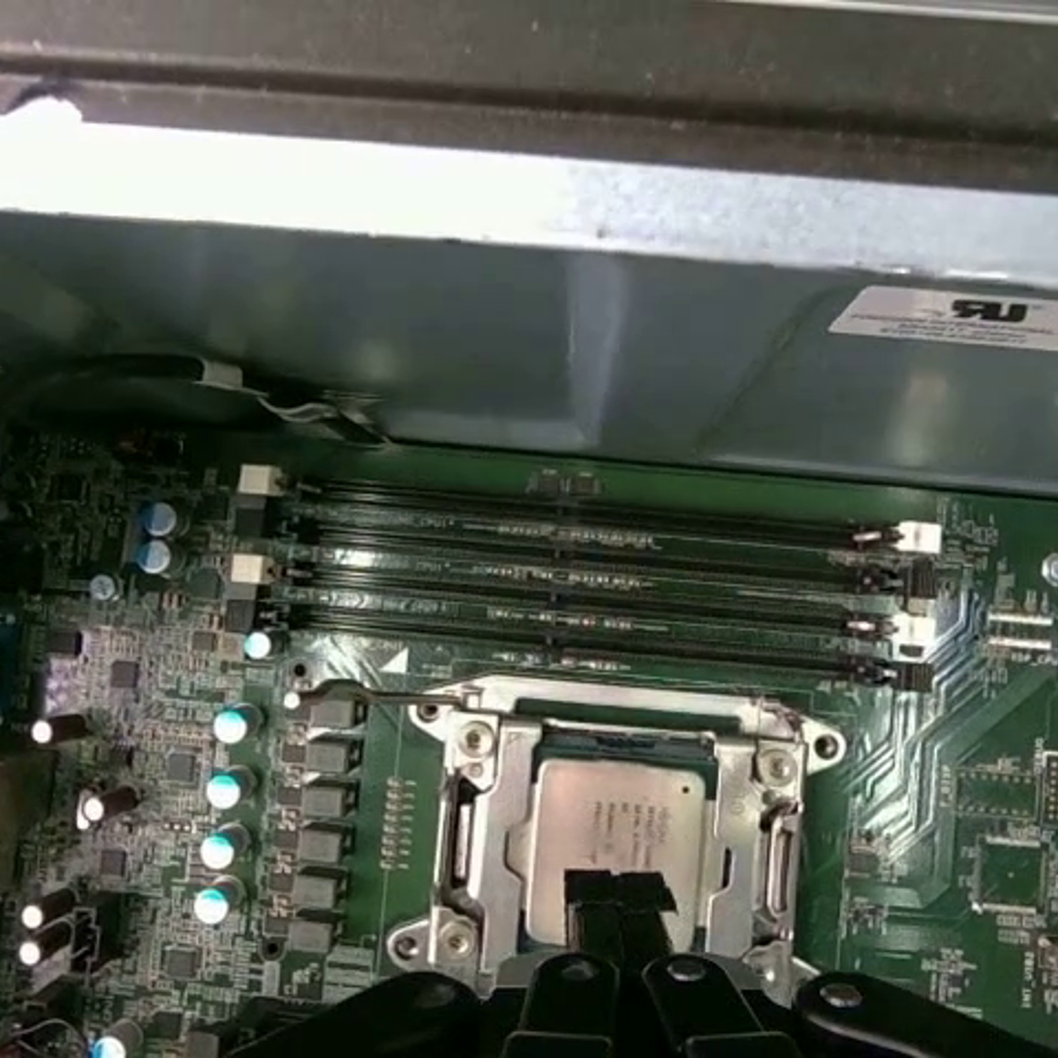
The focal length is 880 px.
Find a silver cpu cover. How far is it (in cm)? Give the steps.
Location: (697, 805)
Endpoints: (440, 828), (796, 859)
Size in pixels = √((796 - 440)² + (859 - 828)²) = 357 px
Real size ≈ 8.1 cm
Distance from the camera = focal length × real size / size in pixels = 880 × 8.1 / 357 = 20.0 cm
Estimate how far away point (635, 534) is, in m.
0.208
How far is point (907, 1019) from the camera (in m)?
0.098
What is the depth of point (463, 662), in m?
0.209
